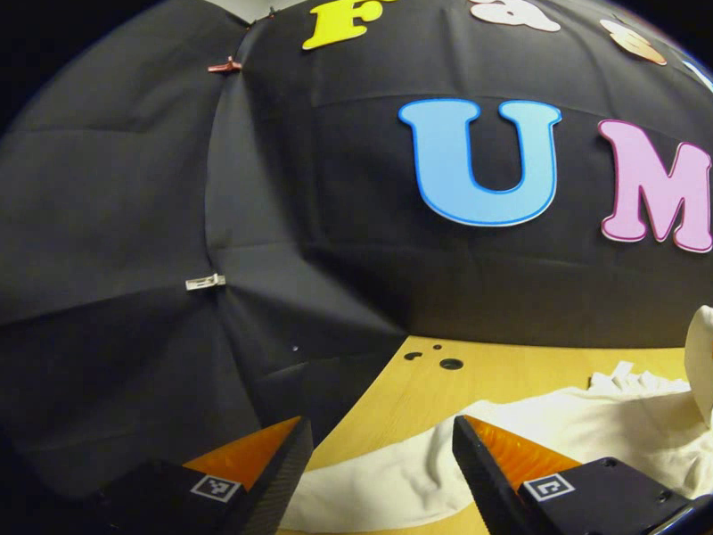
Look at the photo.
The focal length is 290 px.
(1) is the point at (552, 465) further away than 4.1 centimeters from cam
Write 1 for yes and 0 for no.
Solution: 1
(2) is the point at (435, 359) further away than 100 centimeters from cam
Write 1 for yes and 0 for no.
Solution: 0
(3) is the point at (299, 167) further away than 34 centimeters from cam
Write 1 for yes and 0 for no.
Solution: 1
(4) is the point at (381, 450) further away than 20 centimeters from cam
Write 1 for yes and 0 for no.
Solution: 1
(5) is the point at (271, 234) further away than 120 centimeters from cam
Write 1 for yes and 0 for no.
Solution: 0
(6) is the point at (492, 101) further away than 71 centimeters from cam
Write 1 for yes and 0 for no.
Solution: 0
